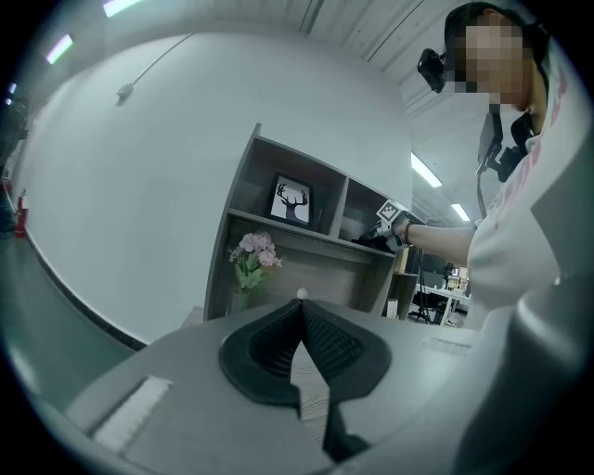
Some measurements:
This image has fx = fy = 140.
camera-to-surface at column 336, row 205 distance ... 17.4 inches
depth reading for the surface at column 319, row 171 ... 17.0 inches
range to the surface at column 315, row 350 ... 3.3 inches
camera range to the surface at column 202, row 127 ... 16.9 inches
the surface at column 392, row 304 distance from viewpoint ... 21.8 inches
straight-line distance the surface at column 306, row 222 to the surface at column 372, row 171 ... 19.9 inches
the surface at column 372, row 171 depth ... 25.5 inches
